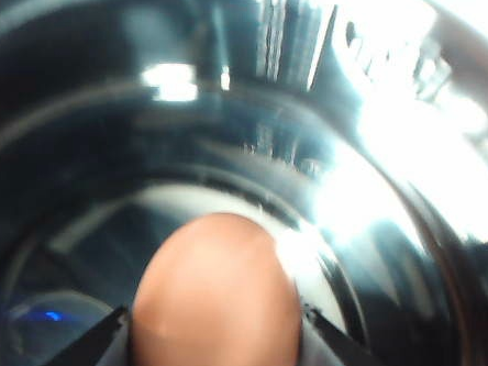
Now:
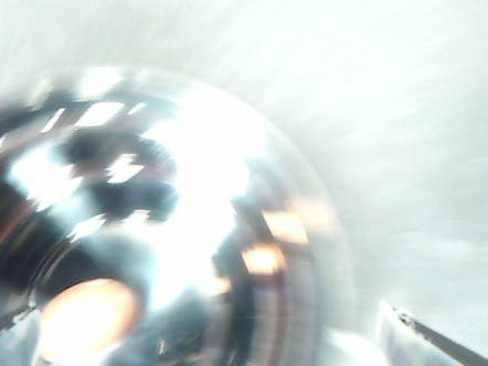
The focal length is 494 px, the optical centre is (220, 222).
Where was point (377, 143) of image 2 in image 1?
out of view
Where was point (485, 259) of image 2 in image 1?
out of view
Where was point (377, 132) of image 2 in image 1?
out of view
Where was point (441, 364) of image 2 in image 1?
on the gripper
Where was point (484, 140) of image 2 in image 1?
out of view
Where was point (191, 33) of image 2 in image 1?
out of view
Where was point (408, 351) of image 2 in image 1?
on the gripper
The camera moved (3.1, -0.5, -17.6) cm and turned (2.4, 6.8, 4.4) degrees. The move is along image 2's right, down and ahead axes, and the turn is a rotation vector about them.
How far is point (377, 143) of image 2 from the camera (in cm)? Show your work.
Same point in image 1: out of view, so can't triangulate
Depth by eye ≈ 40.4 cm
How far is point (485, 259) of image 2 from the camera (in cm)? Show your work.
Same point in image 1: out of view, so can't triangulate
Depth by eye ≈ 38.6 cm
